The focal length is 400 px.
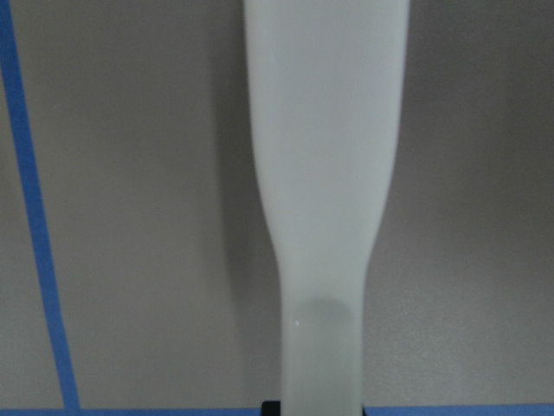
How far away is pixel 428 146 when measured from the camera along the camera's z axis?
7.77 inches

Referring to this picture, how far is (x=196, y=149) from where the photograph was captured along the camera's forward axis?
20.1cm

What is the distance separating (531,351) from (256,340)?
0.154m

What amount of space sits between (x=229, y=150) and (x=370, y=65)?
0.096m

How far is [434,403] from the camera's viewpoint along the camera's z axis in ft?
0.768

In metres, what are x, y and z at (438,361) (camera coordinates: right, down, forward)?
(0.091, 0.088, 0.227)

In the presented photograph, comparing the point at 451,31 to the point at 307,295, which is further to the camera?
the point at 451,31

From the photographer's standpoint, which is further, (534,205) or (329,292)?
(534,205)

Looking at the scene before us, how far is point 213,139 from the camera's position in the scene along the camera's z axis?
0.200m

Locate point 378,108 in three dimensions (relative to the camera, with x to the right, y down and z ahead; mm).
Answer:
(31, -30, 123)

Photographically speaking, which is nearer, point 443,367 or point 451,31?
point 451,31

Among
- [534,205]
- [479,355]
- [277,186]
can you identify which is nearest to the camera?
[277,186]

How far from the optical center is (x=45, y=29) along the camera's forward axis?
0.621 ft

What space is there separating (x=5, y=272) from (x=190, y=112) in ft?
0.452

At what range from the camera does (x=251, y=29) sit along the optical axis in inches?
4.83

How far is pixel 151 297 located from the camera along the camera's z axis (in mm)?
222

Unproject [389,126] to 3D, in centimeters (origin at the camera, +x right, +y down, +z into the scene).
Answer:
(3.5, -2.5, 12.6)

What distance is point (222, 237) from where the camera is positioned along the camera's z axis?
21.2 centimetres

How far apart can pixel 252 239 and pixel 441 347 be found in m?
0.123

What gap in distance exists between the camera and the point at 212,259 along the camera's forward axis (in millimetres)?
215

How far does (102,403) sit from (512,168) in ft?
0.868

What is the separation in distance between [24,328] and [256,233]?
0.146m

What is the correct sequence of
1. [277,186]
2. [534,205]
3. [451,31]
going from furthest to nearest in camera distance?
[534,205] → [451,31] → [277,186]
